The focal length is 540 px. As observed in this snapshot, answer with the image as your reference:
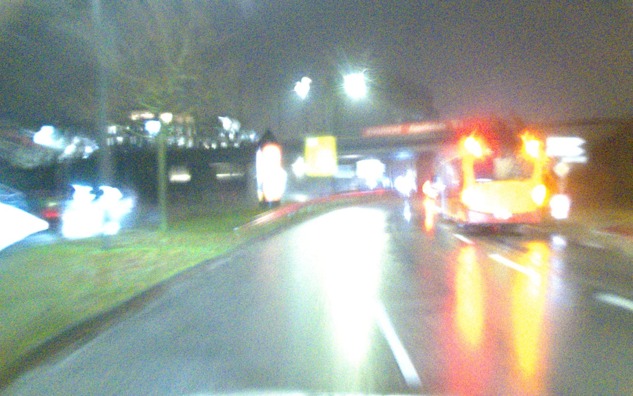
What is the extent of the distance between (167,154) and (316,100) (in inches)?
1150

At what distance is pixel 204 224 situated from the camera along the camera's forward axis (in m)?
21.2

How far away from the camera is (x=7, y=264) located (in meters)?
10.0

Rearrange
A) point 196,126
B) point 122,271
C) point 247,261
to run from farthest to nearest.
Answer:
point 196,126 → point 247,261 → point 122,271

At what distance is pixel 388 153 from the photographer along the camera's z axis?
59.0m

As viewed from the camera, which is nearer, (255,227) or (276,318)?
(276,318)

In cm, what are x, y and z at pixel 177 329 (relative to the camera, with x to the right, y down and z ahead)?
(-153, 137, 599)

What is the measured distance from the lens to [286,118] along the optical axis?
150ft

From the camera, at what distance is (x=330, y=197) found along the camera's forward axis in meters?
46.1

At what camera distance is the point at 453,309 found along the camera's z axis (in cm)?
695

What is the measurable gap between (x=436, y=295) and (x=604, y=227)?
15003 mm

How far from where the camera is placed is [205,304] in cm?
718

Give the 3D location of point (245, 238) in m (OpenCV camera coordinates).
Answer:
(-2.00, 1.07, 15.24)

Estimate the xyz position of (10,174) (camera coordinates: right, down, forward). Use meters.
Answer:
(-20.58, -1.51, 36.57)

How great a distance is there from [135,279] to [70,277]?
1.21 m

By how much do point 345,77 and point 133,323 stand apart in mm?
40497

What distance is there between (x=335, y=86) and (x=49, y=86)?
37435mm

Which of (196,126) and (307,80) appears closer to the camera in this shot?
(196,126)

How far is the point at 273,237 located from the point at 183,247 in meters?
4.40

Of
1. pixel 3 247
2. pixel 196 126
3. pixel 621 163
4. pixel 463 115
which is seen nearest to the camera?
pixel 3 247

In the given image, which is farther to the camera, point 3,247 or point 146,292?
point 3,247

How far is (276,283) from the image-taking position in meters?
8.77

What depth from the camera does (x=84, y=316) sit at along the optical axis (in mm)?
5794
